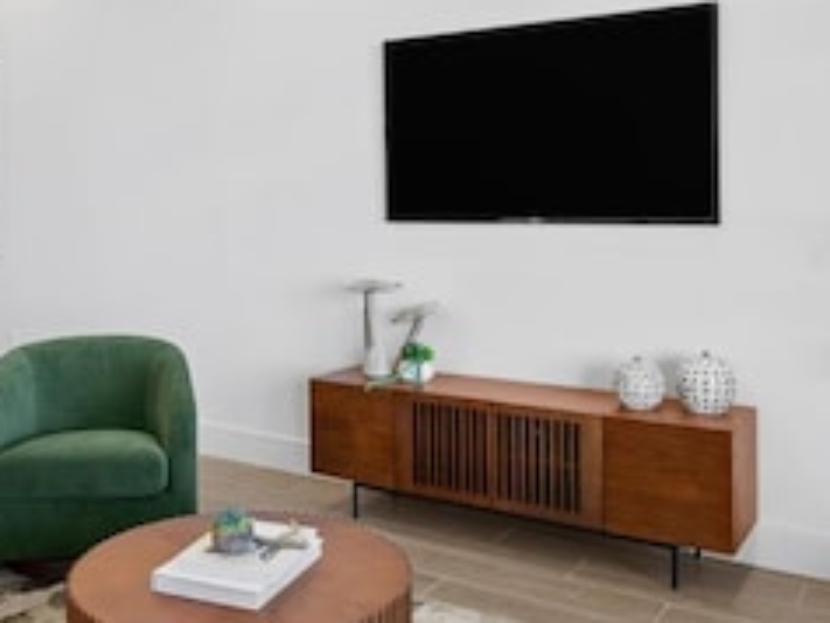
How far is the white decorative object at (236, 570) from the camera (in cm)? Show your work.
Endpoints: (149, 588), (324, 541)
Actual span: about 40.0 cm
Apparent span = sqrt((324 - 149)^2 + (588 - 541)^2) = 181 px
Focal length: about 930 px
Distance from the camera = focal length * actual span / apparent span = 930 * 40.0 / 181 = 205.5 cm
